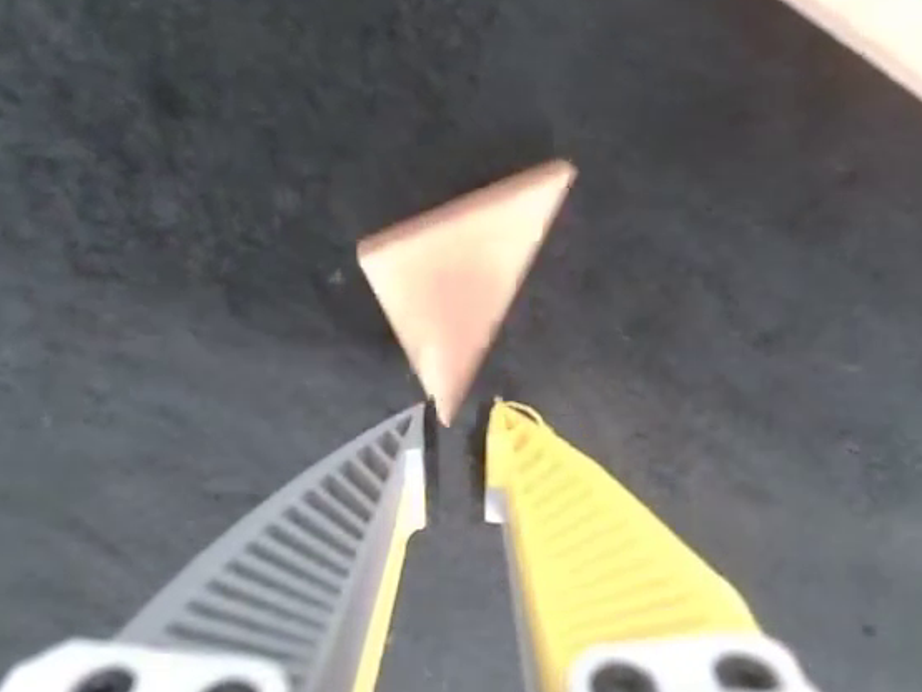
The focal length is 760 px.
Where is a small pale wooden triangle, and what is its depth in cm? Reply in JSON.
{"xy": [466, 263], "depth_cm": 12.1}
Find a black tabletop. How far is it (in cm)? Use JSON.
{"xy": [157, 172], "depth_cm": 10.7}
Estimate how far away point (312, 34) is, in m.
0.102
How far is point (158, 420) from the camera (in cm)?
12.5
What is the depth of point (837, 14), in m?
0.114
